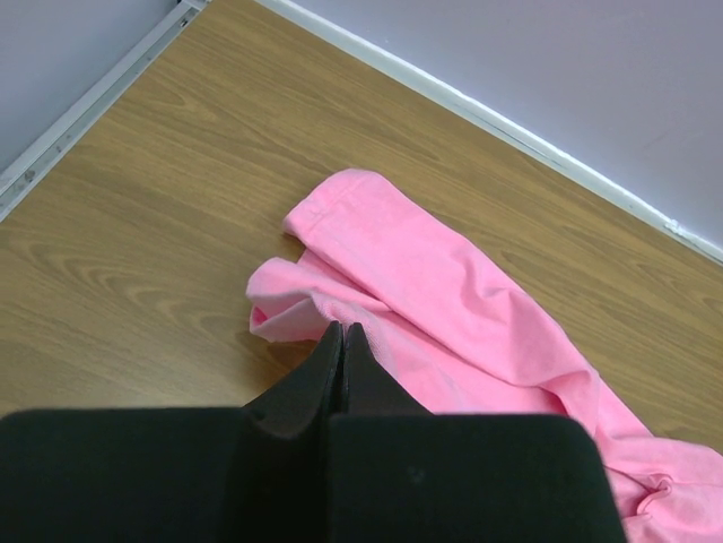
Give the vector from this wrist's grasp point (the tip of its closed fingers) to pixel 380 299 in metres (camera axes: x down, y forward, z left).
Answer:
(-0.002, 0.185, -0.018)

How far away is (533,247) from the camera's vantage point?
1.420ft

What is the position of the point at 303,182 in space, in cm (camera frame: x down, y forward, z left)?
(-8.0, 37.4, 5.2)

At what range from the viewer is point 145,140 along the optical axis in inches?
13.46

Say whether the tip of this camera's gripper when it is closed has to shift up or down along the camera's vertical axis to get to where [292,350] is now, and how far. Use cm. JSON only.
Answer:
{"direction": "down", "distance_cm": 3.3}

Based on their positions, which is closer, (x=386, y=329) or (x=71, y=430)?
(x=71, y=430)

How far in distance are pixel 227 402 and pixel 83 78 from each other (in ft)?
0.984

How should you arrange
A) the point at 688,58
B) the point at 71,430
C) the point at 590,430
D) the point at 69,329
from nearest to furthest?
the point at 71,430 → the point at 69,329 → the point at 590,430 → the point at 688,58

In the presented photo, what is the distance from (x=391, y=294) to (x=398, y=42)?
0.296 m

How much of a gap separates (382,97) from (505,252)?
7.76 inches

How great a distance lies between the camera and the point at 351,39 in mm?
472

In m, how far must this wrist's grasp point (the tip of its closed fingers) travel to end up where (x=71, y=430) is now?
0.117

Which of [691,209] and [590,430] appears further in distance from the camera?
[691,209]

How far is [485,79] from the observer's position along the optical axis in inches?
18.63

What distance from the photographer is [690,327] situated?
0.463 meters

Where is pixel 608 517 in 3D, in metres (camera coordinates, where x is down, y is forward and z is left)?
(0.016, 0.029, -0.016)

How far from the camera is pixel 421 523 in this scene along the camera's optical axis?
0.029 meters

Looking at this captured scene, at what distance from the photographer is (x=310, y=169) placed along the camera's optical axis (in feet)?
1.252

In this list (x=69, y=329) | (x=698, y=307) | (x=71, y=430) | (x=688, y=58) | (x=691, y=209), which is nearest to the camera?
(x=71, y=430)

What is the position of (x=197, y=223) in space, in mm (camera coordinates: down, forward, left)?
(-40, 330, 125)

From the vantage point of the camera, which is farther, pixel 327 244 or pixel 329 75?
pixel 329 75

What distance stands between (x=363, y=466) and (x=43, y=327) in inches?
12.29

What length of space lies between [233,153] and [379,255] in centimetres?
14.7

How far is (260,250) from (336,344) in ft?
0.764

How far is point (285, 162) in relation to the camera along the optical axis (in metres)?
0.376

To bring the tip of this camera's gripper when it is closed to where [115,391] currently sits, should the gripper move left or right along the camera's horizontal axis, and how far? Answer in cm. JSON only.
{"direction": "left", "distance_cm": 14.7}

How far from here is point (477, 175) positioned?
445 mm
